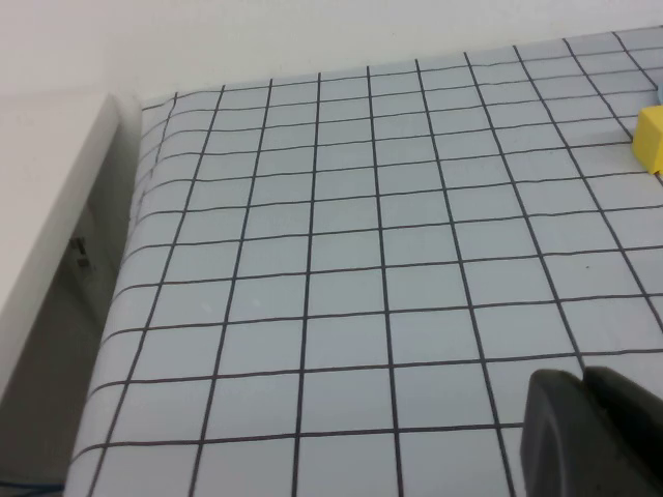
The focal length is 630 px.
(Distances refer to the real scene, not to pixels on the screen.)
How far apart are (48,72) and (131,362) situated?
393 millimetres

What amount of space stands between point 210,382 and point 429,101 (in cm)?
33.9

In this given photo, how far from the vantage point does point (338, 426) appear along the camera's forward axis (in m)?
0.308

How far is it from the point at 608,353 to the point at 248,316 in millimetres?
198

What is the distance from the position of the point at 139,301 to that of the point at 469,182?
0.243 meters

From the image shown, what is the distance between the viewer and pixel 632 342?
33.0 centimetres

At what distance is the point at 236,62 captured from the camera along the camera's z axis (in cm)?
62.5

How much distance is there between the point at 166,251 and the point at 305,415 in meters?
0.176

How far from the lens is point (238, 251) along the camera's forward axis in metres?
0.425

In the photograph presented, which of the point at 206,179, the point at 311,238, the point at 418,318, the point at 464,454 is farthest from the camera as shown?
the point at 206,179

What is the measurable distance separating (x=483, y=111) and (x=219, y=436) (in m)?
0.360

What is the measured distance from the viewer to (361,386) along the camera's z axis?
12.80 inches

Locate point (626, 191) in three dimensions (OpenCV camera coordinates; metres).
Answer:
(0.198, -0.043, 0.430)

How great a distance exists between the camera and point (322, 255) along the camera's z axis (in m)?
0.411

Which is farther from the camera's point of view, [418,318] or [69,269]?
[69,269]

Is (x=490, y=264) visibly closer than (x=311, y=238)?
Yes

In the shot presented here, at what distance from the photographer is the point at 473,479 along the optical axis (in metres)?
0.280

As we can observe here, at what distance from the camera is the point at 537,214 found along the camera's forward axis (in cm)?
42.0

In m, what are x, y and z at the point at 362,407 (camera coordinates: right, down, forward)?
(0.014, 0.077, 0.316)

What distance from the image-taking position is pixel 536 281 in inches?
14.64

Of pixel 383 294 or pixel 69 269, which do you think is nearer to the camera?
pixel 383 294

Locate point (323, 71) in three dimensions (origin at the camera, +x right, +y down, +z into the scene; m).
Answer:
(-0.010, -0.184, 0.635)

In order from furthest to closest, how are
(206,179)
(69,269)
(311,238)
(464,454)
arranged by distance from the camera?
1. (69,269)
2. (206,179)
3. (311,238)
4. (464,454)
